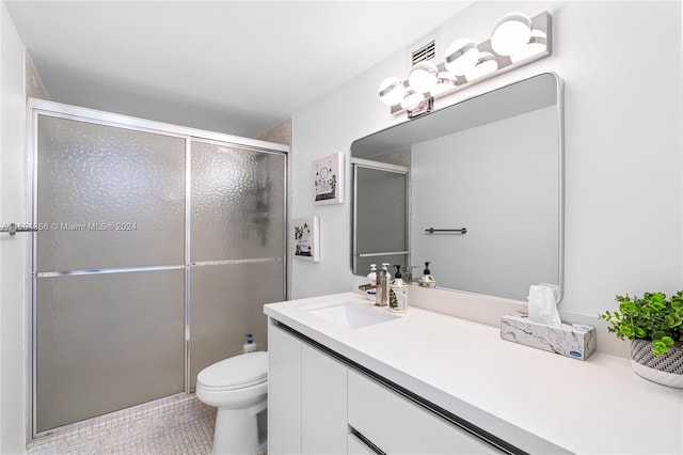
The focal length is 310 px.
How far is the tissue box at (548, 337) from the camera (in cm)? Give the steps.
Opposite edges: (500, 329), (596, 344)
Real size: about 29.8 cm
Size in the image = sqrt((596 - 500)^2 + (344 - 329)^2) = 97 px
Depth = focal length * real size / size in the image = 310 * 29.8 / 97 = 95.2 cm
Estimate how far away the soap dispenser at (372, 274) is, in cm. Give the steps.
Opposite edges: (372, 263), (371, 286)
Real size: about 12.6 cm
Size in the image = sqrt((372 - 371)^2 + (286 - 263)^2) = 23 px
Depth = focal length * real size / size in the image = 310 * 12.6 / 23 = 169.8 cm
